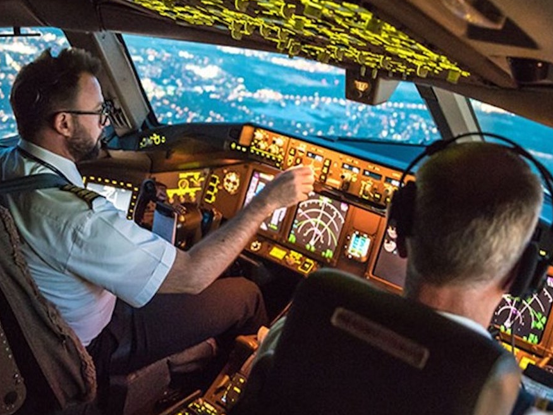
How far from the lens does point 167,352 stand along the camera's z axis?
226 cm

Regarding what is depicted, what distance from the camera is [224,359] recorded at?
8.52 feet

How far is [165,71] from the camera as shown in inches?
137

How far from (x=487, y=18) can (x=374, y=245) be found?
1678 mm

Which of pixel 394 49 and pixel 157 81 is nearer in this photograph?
pixel 394 49

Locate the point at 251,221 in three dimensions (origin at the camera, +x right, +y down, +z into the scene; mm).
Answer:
(-81, 42, 1947)

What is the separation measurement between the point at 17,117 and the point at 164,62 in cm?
163

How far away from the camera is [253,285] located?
271 centimetres

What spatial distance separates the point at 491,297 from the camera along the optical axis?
1064 mm

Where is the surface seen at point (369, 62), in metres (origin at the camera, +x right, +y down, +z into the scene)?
(0.32, -0.50, 2.14)

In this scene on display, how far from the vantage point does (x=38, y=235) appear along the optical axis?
1.77 meters

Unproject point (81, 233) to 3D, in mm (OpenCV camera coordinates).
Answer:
(-562, 74, 1741)

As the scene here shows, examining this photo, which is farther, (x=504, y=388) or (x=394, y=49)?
(x=394, y=49)

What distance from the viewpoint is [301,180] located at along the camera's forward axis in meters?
2.02

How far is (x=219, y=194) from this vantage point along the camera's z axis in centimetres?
306

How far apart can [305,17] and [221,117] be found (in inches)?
69.9

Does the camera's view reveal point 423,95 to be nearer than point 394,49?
No

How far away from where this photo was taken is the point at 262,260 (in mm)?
2977

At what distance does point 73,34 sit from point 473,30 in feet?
8.73

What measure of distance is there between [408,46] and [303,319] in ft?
2.73

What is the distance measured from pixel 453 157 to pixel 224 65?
2137 millimetres

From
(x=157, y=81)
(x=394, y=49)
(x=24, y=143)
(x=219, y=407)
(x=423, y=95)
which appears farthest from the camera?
(x=157, y=81)

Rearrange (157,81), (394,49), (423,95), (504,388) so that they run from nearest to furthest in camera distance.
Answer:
(504,388) → (394,49) → (423,95) → (157,81)
